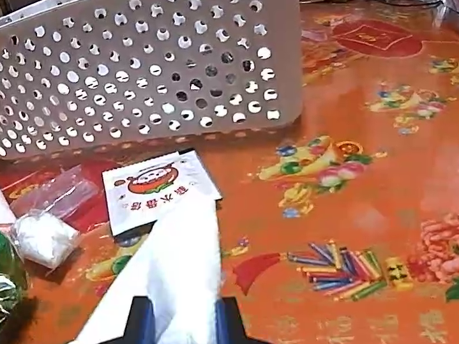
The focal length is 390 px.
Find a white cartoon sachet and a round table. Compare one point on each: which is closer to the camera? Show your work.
White cartoon sachet: pixel (154, 189), depth ~ 23.9 cm
Round table: pixel (441, 214), depth ~ 17.8 cm
Compare the depths: 17.8 < 23.9
Closer to the camera: round table
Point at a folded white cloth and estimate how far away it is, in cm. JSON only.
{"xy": [173, 279], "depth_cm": 13.0}
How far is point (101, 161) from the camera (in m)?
0.299
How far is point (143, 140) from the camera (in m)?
0.308
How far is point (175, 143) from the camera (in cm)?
29.4
